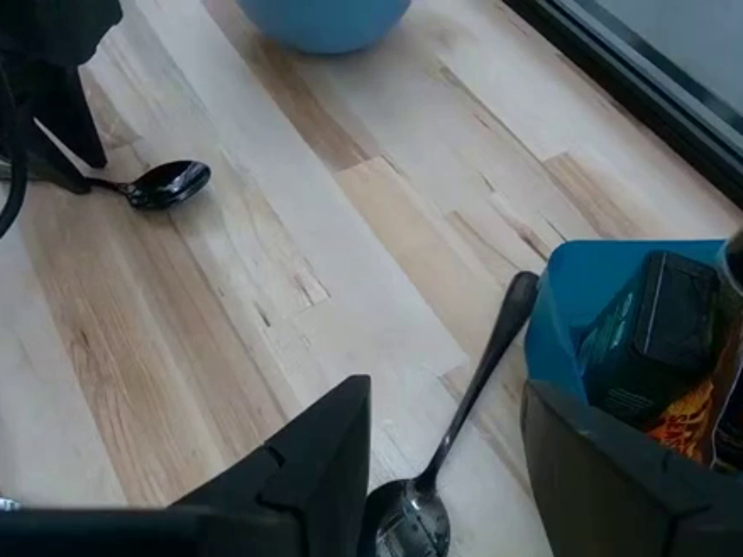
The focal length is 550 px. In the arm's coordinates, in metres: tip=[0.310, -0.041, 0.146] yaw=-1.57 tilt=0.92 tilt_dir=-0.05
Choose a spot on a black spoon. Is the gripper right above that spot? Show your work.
Black spoon: at (403, 544)
Where the gripper would land: (398, 531)
Offset right in the picture ≈ 0.003 m
Offset up in the picture ≈ -0.005 m
Picture right, in the arm's axes = (cos(yaw), sin(yaw)) = (cos(-1.57), sin(-1.57)) = (0.001, -1.000)
Picture up, in the arm's axes = (-sin(yaw), cos(yaw)) = (1.000, 0.001)
Move = offset right · picture right + offset up · picture up = 0.003 · (0.001, -1.000) + (-0.005) · (1.000, 0.001) = (-0.005, -0.003) m
Target = tip + move = (0.310, -0.041) + (-0.005, -0.003) = (0.305, -0.044) m
Length of the move = √((-0.005)² + (-0.003)²) = 0.006 m
Lined up (within 0.02 m)? 0.006 < 0.02, so yes
